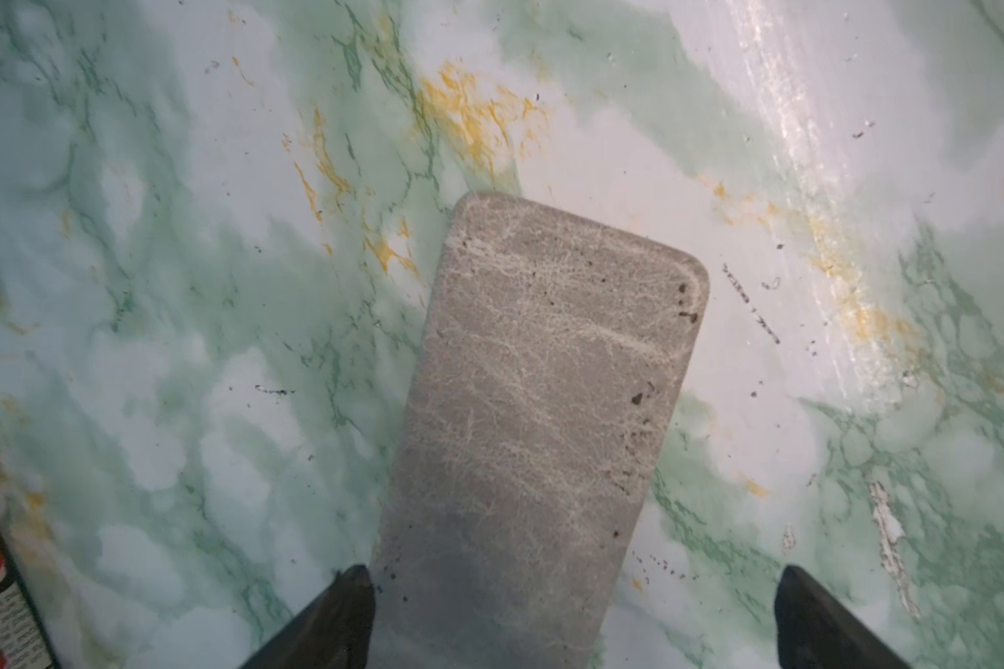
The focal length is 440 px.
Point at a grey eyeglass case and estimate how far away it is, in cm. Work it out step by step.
Position in the image: (549, 391)
Edges: (394, 464), (634, 527)
Size in pixels = √((634 - 394)² + (527 - 464)²) = 248 px
True size ≈ 6.5 cm
Distance = focal length × true size / size in pixels = 440 × 6.5 / 248 = 11.5 cm
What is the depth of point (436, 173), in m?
0.140
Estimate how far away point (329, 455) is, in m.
0.158
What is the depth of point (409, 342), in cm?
14.9
